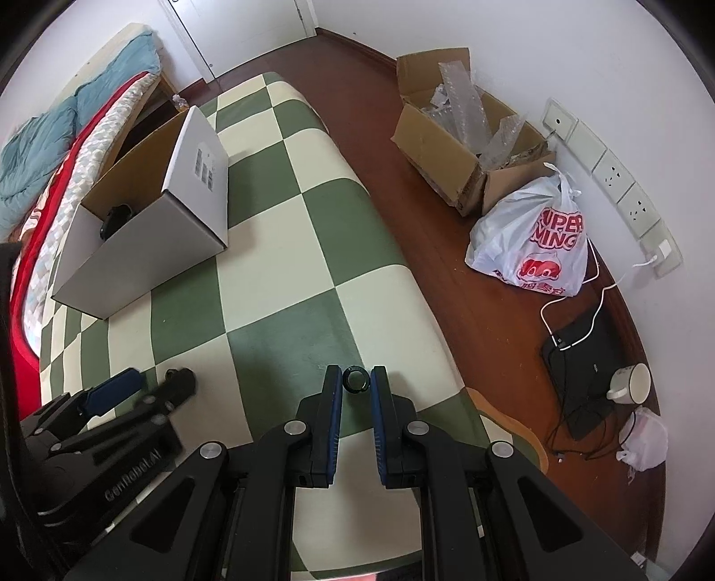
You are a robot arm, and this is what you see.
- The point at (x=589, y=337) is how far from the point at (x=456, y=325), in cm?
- approx 35.4cm
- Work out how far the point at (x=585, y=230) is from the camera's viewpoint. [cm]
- Estimated at 39.1cm.
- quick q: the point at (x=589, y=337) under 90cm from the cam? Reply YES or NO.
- YES.
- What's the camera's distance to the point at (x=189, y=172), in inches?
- I'd estimate 5.6in.
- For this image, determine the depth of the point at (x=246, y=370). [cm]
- Its depth is about 15.4cm.
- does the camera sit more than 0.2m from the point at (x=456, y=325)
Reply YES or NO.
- YES.
